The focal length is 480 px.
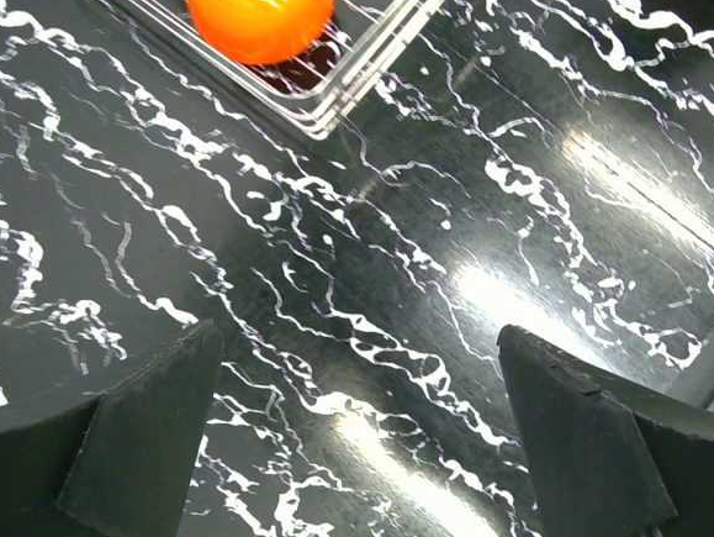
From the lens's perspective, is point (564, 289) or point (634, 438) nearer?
point (634, 438)

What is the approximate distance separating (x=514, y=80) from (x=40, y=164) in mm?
393

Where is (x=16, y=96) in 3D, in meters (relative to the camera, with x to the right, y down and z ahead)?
(-0.289, -0.146, 0.413)

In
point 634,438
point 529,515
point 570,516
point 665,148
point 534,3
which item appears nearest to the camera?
point 634,438

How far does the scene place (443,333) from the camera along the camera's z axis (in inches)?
13.87

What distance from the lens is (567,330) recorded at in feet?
1.131

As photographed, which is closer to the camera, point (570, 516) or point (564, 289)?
point (570, 516)

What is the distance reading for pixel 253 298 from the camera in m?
0.369

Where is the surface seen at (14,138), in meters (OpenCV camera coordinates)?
(-0.288, -0.109, 0.407)

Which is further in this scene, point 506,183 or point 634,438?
point 506,183

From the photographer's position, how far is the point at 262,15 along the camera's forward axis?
332mm

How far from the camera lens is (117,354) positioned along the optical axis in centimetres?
37.3

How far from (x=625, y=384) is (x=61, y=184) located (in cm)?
43.3

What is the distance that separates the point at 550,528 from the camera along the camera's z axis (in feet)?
0.366

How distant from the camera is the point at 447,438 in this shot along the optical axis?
13.46 inches

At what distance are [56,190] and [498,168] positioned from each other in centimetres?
35.7

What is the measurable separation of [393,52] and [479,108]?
7.9cm

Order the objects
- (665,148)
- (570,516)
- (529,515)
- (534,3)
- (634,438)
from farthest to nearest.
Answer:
1. (534,3)
2. (665,148)
3. (529,515)
4. (570,516)
5. (634,438)

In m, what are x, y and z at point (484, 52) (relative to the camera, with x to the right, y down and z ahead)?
(0.101, -0.172, 0.380)

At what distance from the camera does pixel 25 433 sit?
0.063 meters

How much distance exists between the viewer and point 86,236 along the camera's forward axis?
389 mm

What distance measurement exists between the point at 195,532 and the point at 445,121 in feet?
1.184

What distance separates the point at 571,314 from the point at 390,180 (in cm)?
16.7
